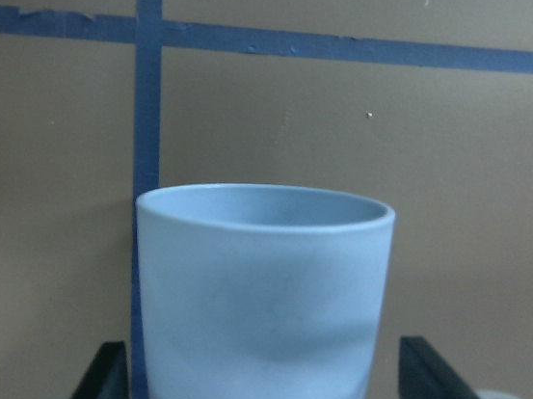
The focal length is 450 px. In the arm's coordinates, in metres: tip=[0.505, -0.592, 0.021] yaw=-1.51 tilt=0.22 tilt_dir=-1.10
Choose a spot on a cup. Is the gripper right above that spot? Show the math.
Cup: at (261, 278)
Going straight down, the gripper lands at: (259, 349)
Offset right in the picture ~ -0.003 m
Offset up in the picture ~ 0.029 m
Picture right, in the arm's axes = (cos(yaw), sin(yaw)) = (cos(-1.51), sin(-1.51)) = (0.061, -0.998)
Picture up, in the arm's axes = (-sin(yaw), cos(yaw)) = (0.998, 0.061)
Move = offset right * picture right + offset up * picture up = -0.003 * (0.061, -0.998) + 0.029 * (0.998, 0.061) = (0.029, 0.005) m
New position = tip + move = (0.505, -0.592) + (0.029, 0.005) = (0.534, -0.587) m
Distance to move = sqrt(0.029**2 + 0.005**2) = 0.029 m
Lined up (within 0.02 m)? 0.029 >= 0.02, so no
